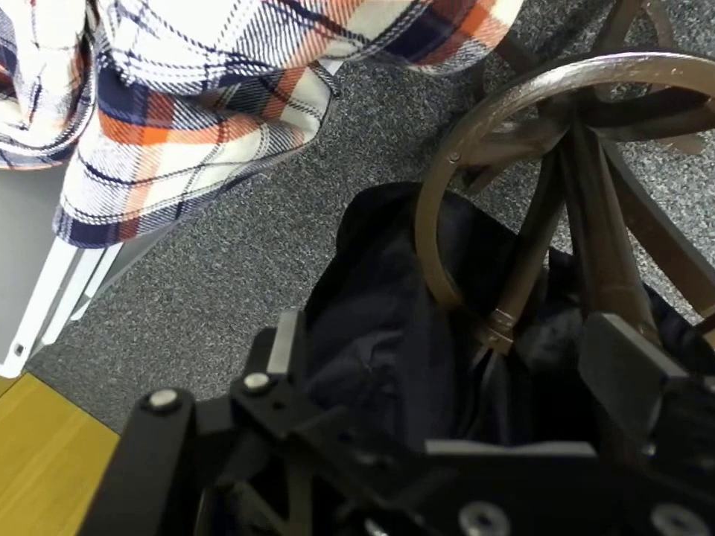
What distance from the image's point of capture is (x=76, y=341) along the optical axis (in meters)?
1.685

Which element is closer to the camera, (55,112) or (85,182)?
(85,182)

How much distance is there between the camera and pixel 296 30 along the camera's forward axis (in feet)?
0.677

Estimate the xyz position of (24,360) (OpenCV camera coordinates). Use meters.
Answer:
(-0.262, 0.073, 0.393)

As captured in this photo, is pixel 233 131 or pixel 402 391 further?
pixel 402 391

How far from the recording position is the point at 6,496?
64.82 inches

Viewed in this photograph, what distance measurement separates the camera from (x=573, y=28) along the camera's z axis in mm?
808

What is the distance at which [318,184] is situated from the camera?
3.582 feet

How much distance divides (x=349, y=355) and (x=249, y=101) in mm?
174

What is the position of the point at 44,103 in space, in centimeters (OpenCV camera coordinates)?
(-25.9, -13.6, 41.4)

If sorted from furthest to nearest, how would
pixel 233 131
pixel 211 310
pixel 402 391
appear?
pixel 211 310, pixel 402 391, pixel 233 131

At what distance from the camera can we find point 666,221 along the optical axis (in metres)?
0.471

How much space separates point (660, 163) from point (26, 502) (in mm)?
2047

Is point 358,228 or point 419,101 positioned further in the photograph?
point 419,101

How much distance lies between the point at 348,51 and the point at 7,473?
202.9 cm

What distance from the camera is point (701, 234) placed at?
940mm

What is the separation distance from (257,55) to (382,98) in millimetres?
775

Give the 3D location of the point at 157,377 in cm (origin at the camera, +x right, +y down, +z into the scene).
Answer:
(-66.6, 36.3, 167.6)

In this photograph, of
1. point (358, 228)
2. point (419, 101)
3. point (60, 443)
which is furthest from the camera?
point (60, 443)

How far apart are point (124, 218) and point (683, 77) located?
34.6 cm

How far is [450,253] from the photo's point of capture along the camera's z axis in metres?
0.515

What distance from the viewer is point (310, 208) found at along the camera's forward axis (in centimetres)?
113.3

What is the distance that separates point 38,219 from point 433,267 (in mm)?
389
